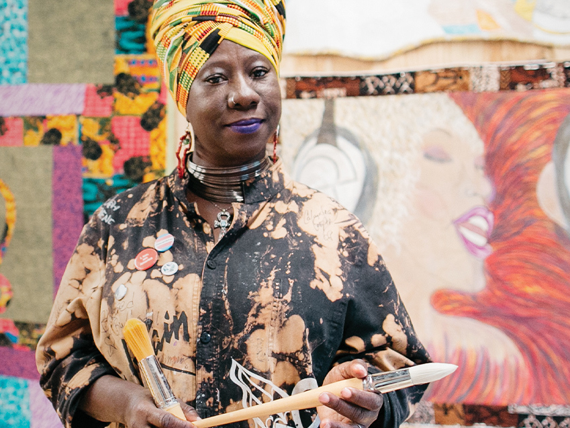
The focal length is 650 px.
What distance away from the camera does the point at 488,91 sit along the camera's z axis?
1852 mm

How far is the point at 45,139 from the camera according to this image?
1967 mm

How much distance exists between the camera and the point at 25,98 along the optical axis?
1964 mm

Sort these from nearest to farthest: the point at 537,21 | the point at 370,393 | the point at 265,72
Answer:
the point at 370,393 → the point at 265,72 → the point at 537,21

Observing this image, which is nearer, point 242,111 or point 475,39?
point 242,111

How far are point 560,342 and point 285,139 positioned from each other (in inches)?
37.4

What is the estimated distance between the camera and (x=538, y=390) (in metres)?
1.86

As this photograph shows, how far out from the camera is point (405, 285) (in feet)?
6.20

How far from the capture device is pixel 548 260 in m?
1.84

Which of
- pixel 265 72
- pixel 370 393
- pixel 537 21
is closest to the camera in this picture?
pixel 370 393

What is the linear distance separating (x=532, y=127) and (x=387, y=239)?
493 millimetres

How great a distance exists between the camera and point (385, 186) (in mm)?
1882

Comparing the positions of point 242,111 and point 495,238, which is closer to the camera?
point 242,111

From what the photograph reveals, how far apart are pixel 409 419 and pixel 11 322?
1.25 metres

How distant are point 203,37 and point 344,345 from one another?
1.88 feet

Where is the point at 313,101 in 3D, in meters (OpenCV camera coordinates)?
(0.08, -0.33, 1.90)

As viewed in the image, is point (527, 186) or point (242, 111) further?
point (527, 186)

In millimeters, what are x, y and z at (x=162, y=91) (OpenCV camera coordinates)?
(-367, -366, 1920)

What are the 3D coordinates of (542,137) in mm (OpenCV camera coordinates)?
(696, -208, 1835)

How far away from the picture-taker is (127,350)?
1.07 metres

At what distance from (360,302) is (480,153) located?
3.02 ft

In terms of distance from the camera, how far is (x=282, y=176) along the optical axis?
1179 millimetres

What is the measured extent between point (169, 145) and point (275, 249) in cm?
96
